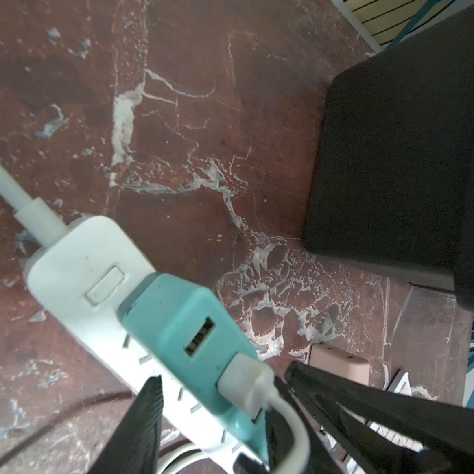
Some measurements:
Q1. How far must the arm move sideways so the gripper is aligned with the white power strip at (83, 274)? (in meters) No need to be exact. Use signs: + is left.
A1. 0.05

